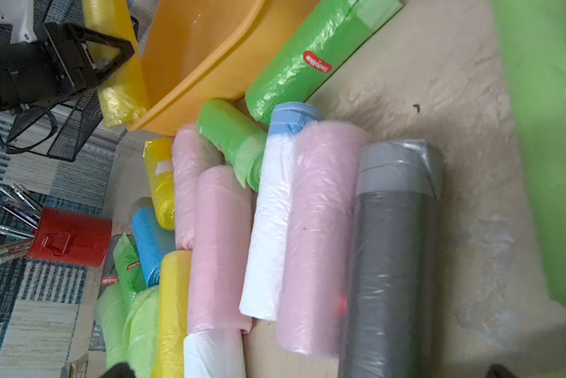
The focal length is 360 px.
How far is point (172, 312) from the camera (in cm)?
32.9
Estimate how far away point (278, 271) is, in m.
0.239
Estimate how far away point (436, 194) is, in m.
0.186
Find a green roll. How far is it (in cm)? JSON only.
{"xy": [362, 2], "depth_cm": 25.2}
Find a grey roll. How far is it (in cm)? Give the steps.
Pixel: (383, 375)
Opposite edges: (347, 307), (430, 315)
Apparent size = sqrt((430 - 347)**2 + (315 - 307)**2) = 83 px
True size ~ 4.0 cm
Distance from the camera = focal length * true size / apparent size = 360 * 4.0 / 83 = 17.3 cm
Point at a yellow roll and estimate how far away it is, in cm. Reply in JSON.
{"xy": [176, 268], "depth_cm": 34.8}
